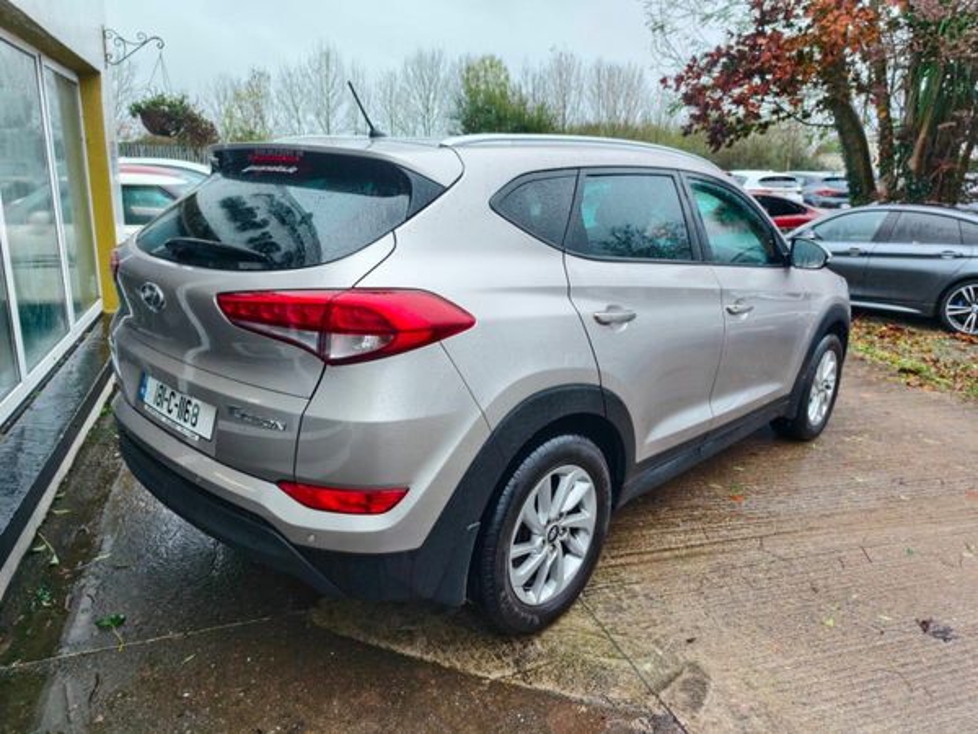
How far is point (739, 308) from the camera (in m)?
2.74
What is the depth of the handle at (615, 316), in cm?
205.6
